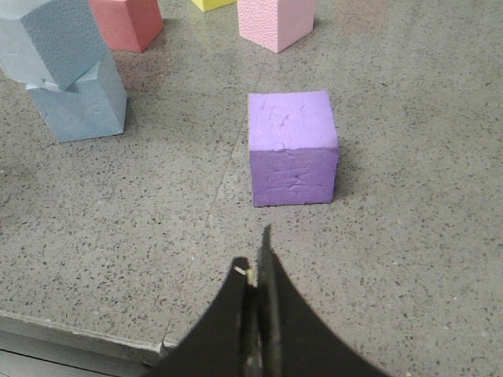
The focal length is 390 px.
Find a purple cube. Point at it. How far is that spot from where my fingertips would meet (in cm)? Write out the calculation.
Where the fingertips would meet: pixel (258, 285), depth ≈ 11.7 cm
Purple cube: pixel (294, 141), depth ≈ 25.0 cm
Forward = object depth - fingertip depth = 25.0 - 11.7 = 13.3 cm
Right of the fingertips ≈ 2.6 cm
Down from the fingertips ≈ -5.6 cm
Total distance = √(forward² + right² + down²) = √(13.3² + 2.6² + (-5.6)²) = 14.7 cm
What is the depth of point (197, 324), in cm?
7.8
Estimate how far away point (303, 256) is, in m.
0.260
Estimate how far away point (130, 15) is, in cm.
41.9
